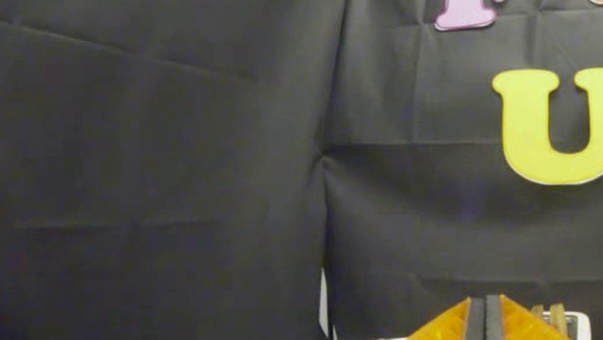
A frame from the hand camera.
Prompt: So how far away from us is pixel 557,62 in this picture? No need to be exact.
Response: 722mm

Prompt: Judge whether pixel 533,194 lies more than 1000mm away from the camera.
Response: no

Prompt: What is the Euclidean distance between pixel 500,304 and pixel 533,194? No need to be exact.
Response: 771mm

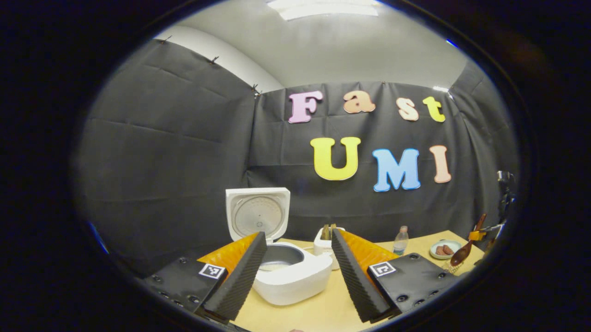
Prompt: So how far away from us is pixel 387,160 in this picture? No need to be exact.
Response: 841mm

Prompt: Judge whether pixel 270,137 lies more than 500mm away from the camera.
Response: yes

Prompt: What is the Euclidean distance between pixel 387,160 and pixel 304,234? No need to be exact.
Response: 806mm

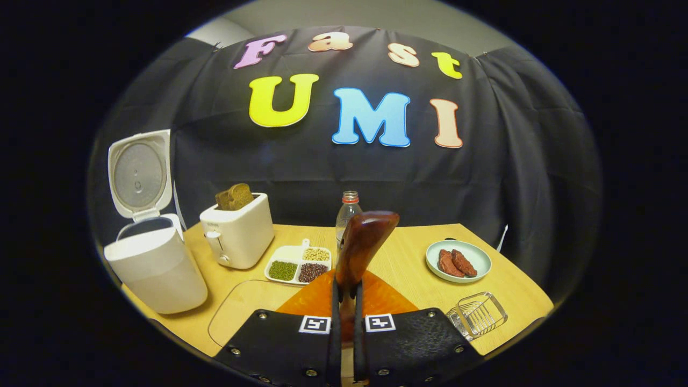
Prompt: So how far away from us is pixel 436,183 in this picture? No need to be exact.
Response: 731mm

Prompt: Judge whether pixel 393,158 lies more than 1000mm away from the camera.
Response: no

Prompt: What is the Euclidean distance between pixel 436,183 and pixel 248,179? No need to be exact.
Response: 878mm

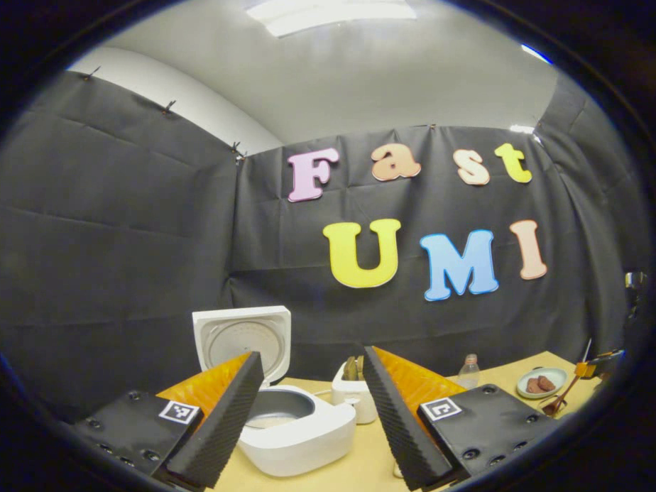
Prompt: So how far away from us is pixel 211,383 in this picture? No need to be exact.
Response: 89mm

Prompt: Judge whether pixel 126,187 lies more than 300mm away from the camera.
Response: yes

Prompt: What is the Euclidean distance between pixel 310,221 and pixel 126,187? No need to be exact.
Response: 894mm

